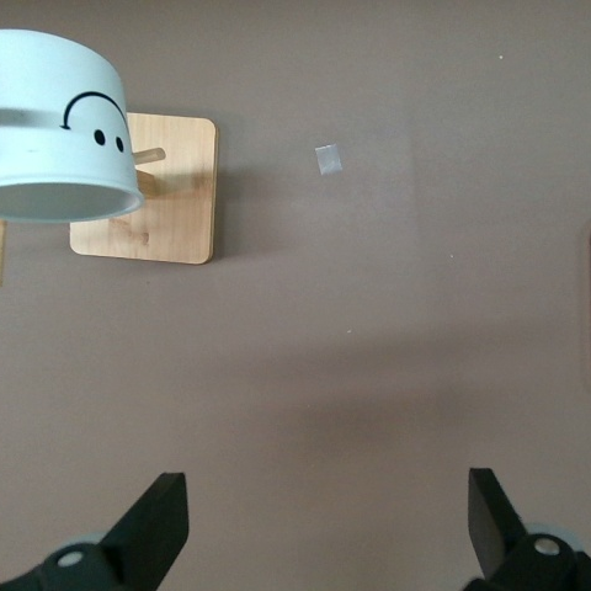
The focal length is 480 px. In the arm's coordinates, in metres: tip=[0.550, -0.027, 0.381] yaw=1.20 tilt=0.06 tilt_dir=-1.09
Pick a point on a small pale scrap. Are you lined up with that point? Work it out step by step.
Small pale scrap: pixel (328, 156)
Where the gripper would land: (364, 311)
Gap right in the picture ~ -0.038 m
Gap up in the picture ~ 0.173 m
Picture right, in the arm's axes = (cos(yaw), sin(yaw)) = (cos(1.20), sin(1.20)) = (0.362, 0.932)
Picture up, in the arm's axes = (-sin(yaw), cos(yaw)) = (-0.932, 0.362)
Move = gap right * picture right + gap up * picture up = -0.038 * (0.362, 0.932) + 0.173 * (-0.932, 0.362) = (-0.175, 0.027) m
Target = tip + move = (0.550, -0.027) + (-0.175, 0.027) = (0.375, 0.000) m
Length of the move = sqrt((-0.175)**2 + 0.027**2) = 0.177 m
Lined up (within 0.02 m)? 0.177 >= 0.02, so no
